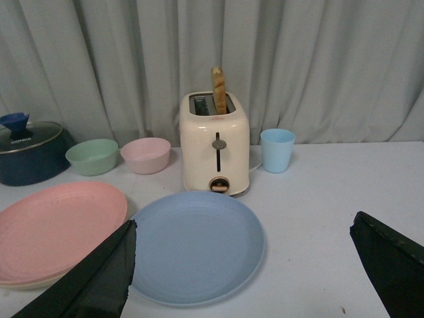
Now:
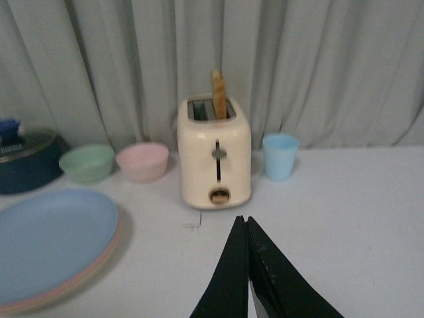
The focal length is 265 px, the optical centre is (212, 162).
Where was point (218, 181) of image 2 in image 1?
[218, 171]
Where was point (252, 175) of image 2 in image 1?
[251, 167]
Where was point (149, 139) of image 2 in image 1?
[152, 134]
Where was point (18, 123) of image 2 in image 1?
[26, 116]
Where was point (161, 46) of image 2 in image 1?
[165, 43]
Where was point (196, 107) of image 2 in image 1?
[197, 101]
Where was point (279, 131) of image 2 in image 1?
[277, 126]
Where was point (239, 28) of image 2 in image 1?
[238, 27]
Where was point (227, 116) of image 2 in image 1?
[227, 110]
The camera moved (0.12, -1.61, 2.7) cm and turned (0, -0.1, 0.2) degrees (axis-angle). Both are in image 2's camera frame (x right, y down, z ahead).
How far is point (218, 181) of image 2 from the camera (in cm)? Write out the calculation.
Same point in image 1: (218, 171)
Lens distortion: small
With the camera's turn undone = (218, 171) rotated by (0, 0.1, -0.2) degrees = (218, 171)
Parallax in y = 171 - 181 = -10 px
Pixels from centre = 171 - 162 = 9 px
Depth = (focal length * move down - pixels from centre * move ahead) / parallax = (265 * (-1.61) - 9 * 2.7) / (-10) = (-426.65 - 24.3) / (-10) = -450.95 / (-10) = 45.1 cm
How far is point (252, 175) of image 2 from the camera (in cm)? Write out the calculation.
Same point in image 1: (251, 167)
Lens distortion: small
With the camera's turn undone = (251, 167) rotated by (0, 0.1, -0.2) degrees = (251, 167)
Parallax in y = 167 - 175 = -8 px, too small to triangulate
Depth ~ 59.9 cm
